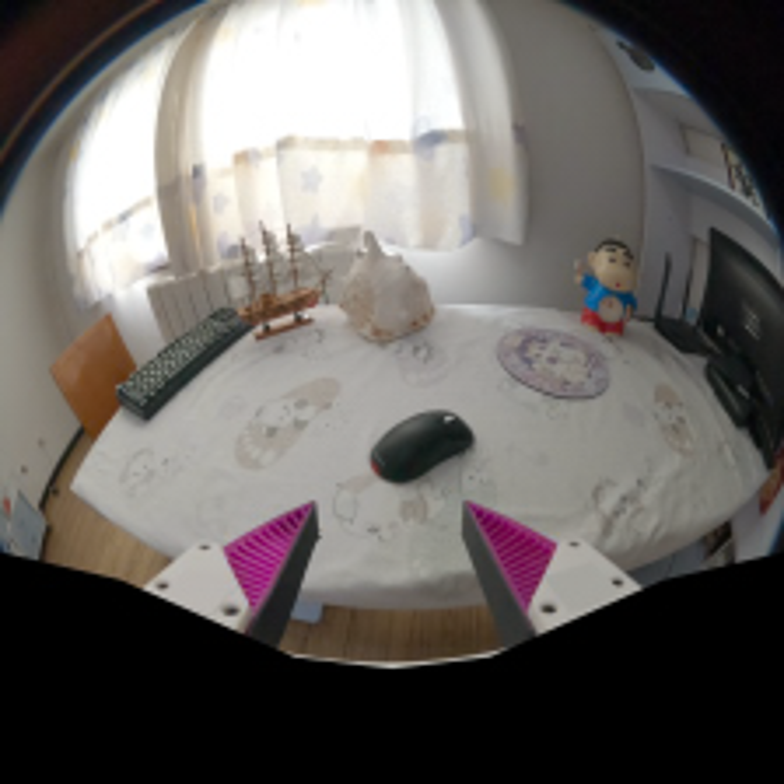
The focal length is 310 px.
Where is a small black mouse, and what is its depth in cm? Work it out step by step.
Pixel: (418, 446)
Edge pixels: (375, 471), (458, 420)
Apparent size = √((458 - 375)² + (471 - 420)²) = 97 px
True size ≈ 11.4 cm
Depth = focal length × true size / apparent size = 310 × 11.4 / 97 = 36.4 cm
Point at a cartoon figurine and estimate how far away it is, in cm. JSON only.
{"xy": [610, 281], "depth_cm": 48.5}
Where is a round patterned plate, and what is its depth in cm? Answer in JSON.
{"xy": [554, 362], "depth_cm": 48.8}
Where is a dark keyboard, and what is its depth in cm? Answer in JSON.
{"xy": [155, 383], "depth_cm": 42.3}
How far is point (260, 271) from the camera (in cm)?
52.9
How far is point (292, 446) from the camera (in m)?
0.368
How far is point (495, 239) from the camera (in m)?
0.785
